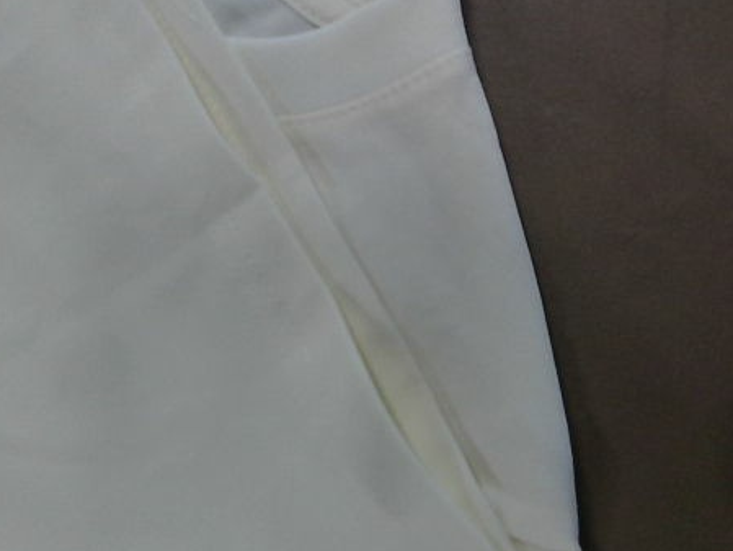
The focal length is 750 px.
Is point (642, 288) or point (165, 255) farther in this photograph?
point (165, 255)

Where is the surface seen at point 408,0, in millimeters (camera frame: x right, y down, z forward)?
(10, -66, 177)

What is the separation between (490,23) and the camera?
0.177 metres

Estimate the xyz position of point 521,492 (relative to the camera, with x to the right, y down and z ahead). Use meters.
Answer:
(0.034, 0.048, 0.168)

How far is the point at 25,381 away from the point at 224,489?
64 millimetres

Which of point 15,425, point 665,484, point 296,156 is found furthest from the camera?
point 15,425

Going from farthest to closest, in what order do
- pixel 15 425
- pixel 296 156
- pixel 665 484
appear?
pixel 15 425, pixel 296 156, pixel 665 484

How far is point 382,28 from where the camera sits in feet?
0.589

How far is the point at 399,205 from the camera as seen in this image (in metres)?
0.179

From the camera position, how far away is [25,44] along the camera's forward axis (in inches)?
8.34

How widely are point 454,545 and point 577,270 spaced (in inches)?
2.65

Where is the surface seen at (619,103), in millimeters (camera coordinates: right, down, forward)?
(58, -39, 168)

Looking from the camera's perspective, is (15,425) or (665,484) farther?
(15,425)

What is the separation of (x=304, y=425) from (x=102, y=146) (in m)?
0.091

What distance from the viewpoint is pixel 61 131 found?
8.20 inches

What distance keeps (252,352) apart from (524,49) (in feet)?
0.323

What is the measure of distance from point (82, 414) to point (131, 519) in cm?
2.9

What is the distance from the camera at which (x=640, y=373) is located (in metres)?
0.166

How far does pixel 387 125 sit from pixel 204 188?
0.165 feet

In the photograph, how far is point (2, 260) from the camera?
214 mm

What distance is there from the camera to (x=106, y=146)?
20.4cm

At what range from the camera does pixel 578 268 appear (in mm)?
170
